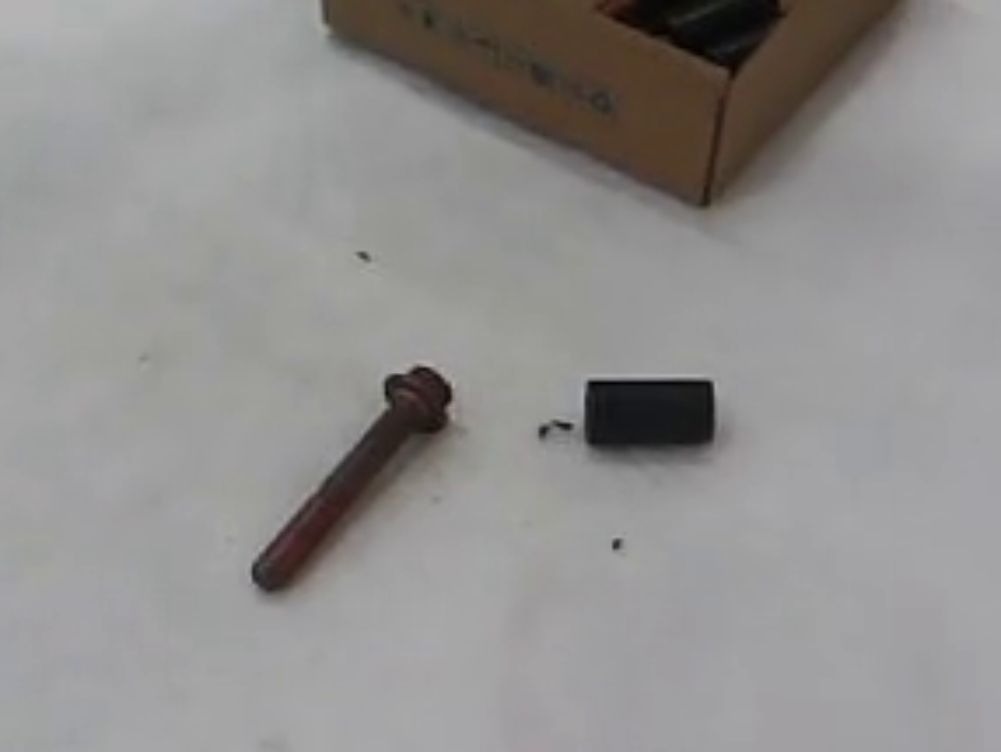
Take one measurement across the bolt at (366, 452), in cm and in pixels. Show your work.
True size ≈ 7.4 cm
Edges: (254, 568), (442, 375)
Apparent size = √((442 − 254)² + (568 − 375)²) = 269 px
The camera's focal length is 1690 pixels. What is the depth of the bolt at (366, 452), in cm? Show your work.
Distance = focal length × true size / apparent size = 1690 × 7.4 / 269 = 46.5 cm
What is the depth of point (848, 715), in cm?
42.2
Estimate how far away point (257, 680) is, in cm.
41.8
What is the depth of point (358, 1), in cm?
56.4
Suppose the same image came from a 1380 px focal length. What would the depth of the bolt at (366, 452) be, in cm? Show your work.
Distance = focal length × true size / apparent size = 1380 × 7.4 / 269 = 38.0 cm
